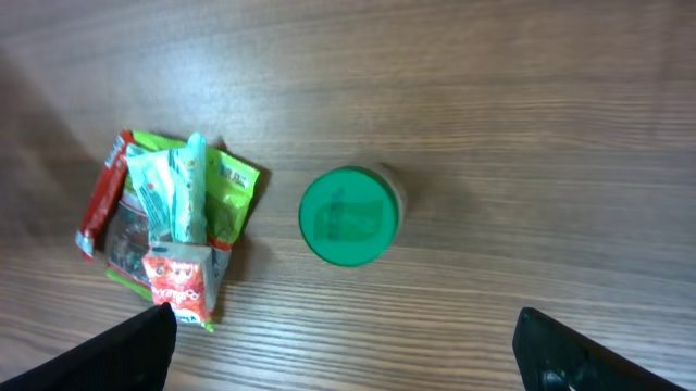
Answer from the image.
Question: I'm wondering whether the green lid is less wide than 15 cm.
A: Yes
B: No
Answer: A

